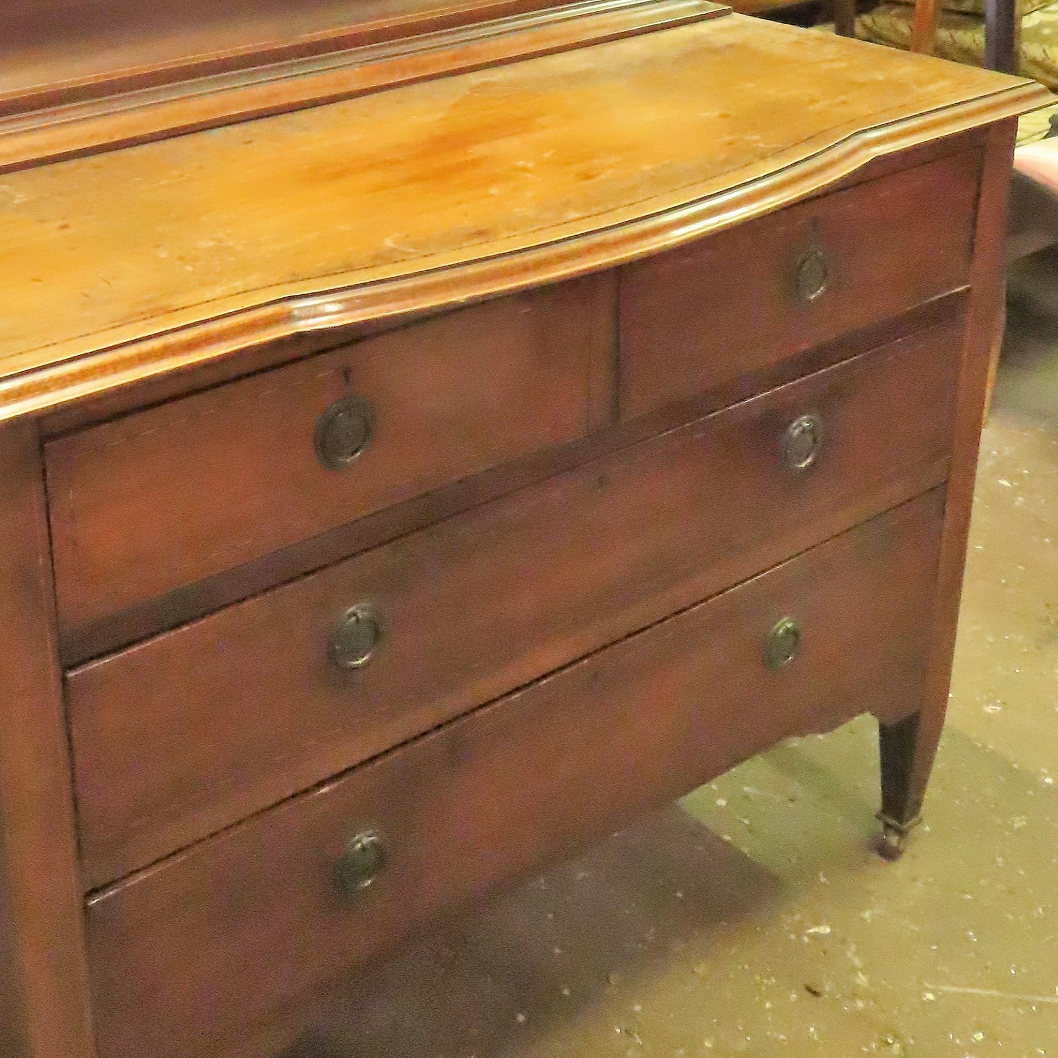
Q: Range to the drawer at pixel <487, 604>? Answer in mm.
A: 1490 millimetres
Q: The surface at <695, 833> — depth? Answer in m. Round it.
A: 1.96 metres
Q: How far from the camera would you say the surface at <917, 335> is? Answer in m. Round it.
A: 1.70 metres
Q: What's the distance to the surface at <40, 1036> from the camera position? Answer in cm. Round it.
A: 134 centimetres
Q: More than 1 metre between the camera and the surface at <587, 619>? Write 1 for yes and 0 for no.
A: 1
